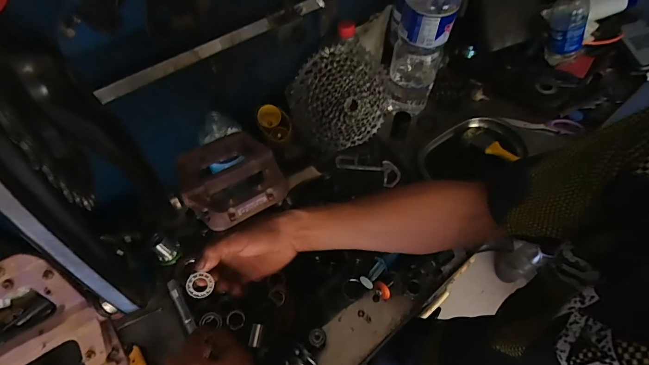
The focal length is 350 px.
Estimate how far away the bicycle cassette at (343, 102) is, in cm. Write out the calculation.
Edge pixels: (337, 44), (337, 151)
True span ≈ 19.7 cm
Apparent span = 151 − 44 = 107 px
Distance = focal length × true span ÷ apparent span = 350 × 19.7 ÷ 107 = 64.4 cm
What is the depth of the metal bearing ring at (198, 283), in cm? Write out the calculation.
Edge pixels: (185, 285), (215, 285)
True span ≈ 3.5 cm
Apparent span = 215 − 185 = 30 px
Distance = focal length × true span ÷ apparent span = 350 × 3.5 ÷ 30 = 40.8 cm
